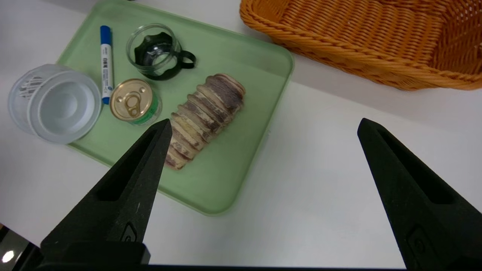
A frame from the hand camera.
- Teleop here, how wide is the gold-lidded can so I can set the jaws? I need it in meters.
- 0.073 metres
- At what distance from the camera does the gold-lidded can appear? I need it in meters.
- 0.347 metres
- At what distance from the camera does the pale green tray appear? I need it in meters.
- 0.339 metres
